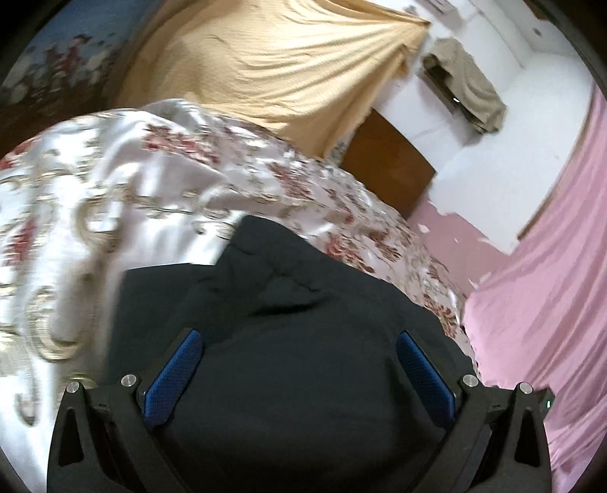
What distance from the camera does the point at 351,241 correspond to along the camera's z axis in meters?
0.466

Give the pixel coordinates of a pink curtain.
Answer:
(549, 303)

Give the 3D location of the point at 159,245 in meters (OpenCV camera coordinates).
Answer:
(-0.111, -0.014, 0.161)

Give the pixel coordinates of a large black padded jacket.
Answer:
(288, 303)

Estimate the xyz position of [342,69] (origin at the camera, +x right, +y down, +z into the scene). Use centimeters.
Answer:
(19.1, -88.1, 78.7)

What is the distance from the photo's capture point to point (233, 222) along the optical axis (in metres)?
0.243

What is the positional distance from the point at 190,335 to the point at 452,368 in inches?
4.36

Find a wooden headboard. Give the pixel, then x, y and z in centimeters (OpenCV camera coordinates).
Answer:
[386, 170], at (53.1, -56.5, 130.0)

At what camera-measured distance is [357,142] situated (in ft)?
3.911

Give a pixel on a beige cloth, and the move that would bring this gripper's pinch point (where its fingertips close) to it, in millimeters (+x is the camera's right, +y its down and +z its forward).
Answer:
(273, 72), offset (-104, -771, 551)

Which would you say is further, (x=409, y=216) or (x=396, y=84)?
(x=409, y=216)

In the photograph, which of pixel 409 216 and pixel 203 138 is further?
pixel 409 216

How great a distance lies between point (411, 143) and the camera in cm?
127.6

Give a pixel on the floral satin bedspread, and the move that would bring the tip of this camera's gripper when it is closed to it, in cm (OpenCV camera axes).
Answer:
(125, 197), offset (-14.3, -8.8, 1.7)

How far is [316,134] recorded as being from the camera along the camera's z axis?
3.090ft

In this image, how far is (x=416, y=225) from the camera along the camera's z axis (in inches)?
57.03

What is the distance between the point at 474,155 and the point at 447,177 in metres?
0.280

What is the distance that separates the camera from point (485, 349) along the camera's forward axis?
501 mm

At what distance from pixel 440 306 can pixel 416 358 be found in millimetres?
609

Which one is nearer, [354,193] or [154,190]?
[154,190]

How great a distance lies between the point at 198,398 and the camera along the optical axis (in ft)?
0.261

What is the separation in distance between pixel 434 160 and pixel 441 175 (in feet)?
0.428
